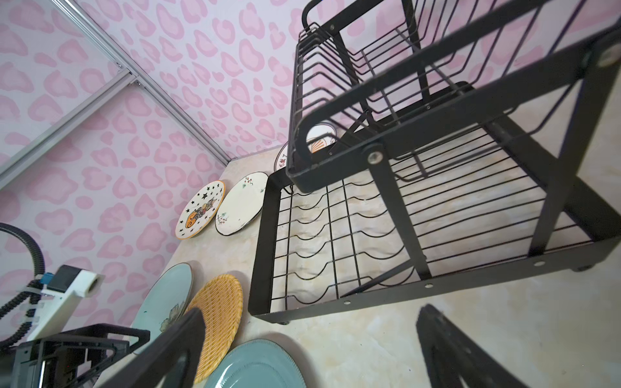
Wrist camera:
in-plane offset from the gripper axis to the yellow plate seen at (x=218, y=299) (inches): 7.2 to the left and 11.7 down
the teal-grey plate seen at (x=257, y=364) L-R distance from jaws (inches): 3.0 to the left
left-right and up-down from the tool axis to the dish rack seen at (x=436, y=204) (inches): 7.7 to the right and 2.8 down
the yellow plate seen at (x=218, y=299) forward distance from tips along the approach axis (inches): 9.9
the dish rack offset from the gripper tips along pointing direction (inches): 8.8
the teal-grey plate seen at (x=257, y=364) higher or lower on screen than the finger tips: lower
